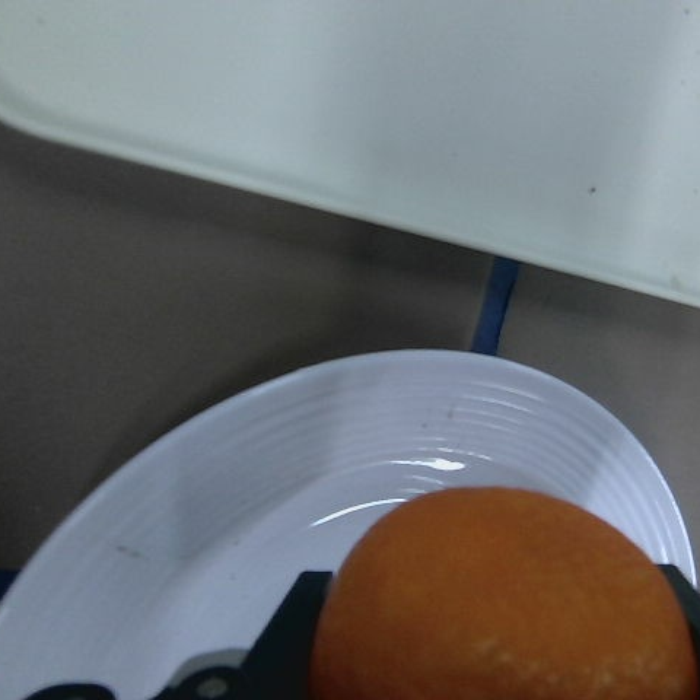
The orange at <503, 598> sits 0.030 m from the gripper's fingertips.
